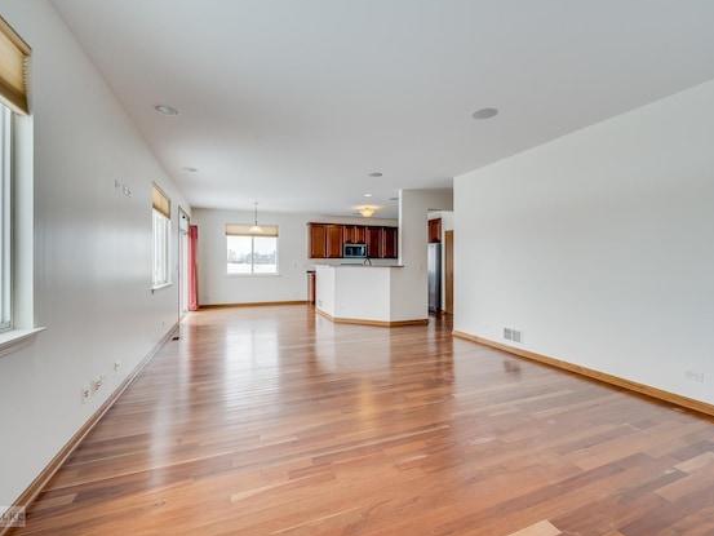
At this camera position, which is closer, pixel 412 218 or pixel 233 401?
pixel 233 401

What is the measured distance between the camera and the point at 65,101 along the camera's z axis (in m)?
2.07

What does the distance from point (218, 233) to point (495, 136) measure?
742 cm

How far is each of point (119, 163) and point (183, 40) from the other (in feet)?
4.92

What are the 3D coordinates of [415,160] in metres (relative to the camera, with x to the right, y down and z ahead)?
(0.83, -1.51, 4.57)

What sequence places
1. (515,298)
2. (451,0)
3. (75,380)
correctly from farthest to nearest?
(515,298)
(75,380)
(451,0)

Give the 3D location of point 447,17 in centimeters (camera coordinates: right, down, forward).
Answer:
(54, -150, 192)

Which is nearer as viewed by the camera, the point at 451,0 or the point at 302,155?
the point at 451,0

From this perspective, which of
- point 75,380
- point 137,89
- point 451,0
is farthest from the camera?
point 137,89

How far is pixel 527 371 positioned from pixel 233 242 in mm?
7811

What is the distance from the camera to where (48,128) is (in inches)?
73.5

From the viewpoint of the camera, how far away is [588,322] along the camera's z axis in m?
3.49

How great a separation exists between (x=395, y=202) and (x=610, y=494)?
21.6ft

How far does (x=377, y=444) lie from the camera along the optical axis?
2.17 meters

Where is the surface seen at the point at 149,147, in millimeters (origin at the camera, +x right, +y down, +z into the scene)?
(-2561, -1482, 4037)

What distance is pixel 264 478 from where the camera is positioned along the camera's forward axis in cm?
183

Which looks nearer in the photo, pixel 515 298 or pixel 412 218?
pixel 515 298

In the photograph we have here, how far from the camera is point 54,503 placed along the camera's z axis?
1.65m

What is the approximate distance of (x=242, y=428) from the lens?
240 cm

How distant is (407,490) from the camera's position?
68.1 inches

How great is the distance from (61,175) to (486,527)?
9.92 feet

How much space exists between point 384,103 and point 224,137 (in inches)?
77.0

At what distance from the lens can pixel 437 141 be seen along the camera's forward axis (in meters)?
3.84
